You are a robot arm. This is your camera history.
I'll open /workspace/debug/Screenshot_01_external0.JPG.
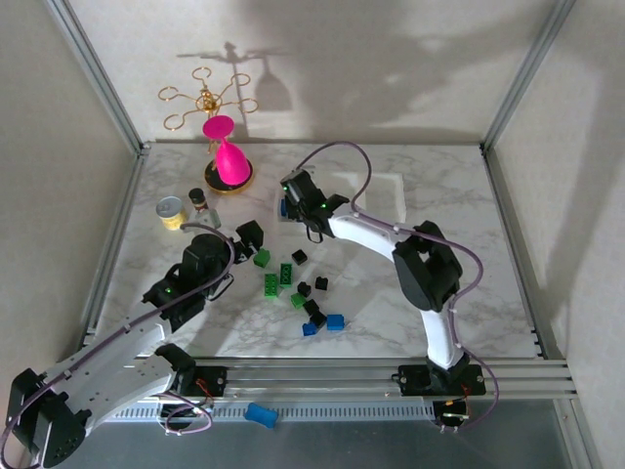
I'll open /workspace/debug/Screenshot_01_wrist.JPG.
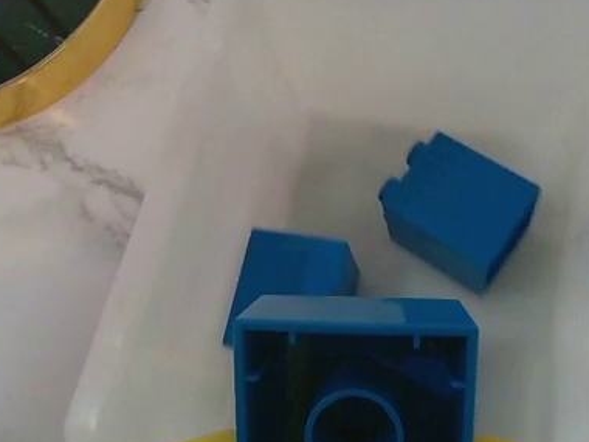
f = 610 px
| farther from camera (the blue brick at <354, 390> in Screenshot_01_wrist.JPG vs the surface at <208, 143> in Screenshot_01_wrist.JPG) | The surface at <208, 143> in Screenshot_01_wrist.JPG |
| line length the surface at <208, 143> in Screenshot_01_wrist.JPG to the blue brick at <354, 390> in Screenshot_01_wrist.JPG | 10.4 centimetres |
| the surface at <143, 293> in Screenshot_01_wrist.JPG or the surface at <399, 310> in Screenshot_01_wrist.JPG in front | The surface at <399, 310> in Screenshot_01_wrist.JPG |
